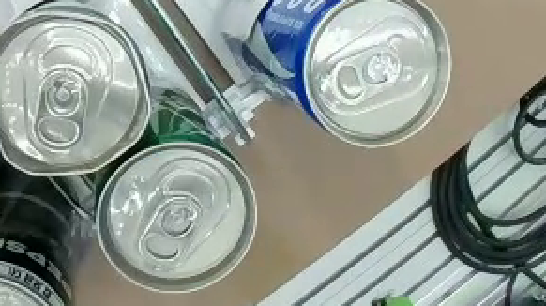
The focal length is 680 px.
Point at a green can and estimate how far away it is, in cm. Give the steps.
Location: (177, 214)
Edge pixels: (131, 278), (221, 141)
Span in the image = sqrt((221 - 131)**2 + (278 - 141)**2) = 164 px
Physical span ~ 5.2 cm
Depth = focal length * physical span / span in the image = 680 * 5.2 / 164 = 21.6 cm
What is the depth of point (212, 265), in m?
0.219
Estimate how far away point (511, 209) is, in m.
0.559
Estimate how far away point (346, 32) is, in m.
0.207
